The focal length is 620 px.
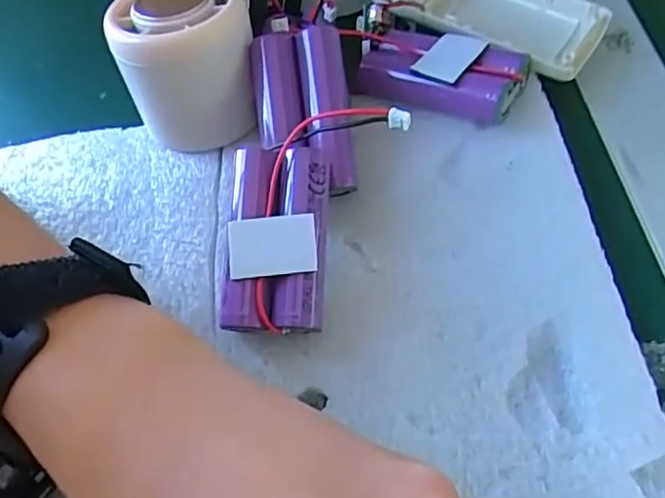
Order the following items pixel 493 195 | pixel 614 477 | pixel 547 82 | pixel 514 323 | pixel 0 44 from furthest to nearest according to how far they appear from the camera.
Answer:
pixel 0 44 → pixel 547 82 → pixel 493 195 → pixel 514 323 → pixel 614 477

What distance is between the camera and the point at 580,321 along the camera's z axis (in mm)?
218

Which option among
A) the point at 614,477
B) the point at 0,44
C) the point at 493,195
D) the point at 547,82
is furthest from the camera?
the point at 0,44

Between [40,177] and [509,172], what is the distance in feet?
0.661

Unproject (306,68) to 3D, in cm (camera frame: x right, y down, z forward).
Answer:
(-1.1, -7.8, 26.7)

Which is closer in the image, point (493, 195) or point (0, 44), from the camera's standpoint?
point (493, 195)

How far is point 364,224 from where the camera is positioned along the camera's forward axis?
0.802ft

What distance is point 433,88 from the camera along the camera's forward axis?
26.0 cm

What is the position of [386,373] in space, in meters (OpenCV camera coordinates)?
(0.019, 0.044, 0.216)

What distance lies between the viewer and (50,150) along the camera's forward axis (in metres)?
0.278

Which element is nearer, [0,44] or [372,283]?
[372,283]

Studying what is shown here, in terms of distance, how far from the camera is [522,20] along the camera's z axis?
29.1 cm

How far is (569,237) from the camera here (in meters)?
0.233

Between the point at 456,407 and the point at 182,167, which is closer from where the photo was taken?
the point at 456,407

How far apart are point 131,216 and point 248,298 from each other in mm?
74

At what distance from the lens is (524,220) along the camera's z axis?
0.239 meters

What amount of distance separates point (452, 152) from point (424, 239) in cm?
4.2

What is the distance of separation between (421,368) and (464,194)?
0.074m

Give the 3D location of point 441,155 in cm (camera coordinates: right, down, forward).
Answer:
(4.5, -3.9, 25.6)

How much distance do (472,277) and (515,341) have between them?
2.9cm

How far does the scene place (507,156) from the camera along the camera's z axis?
0.821 ft

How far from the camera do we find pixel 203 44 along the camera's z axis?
23.7 cm
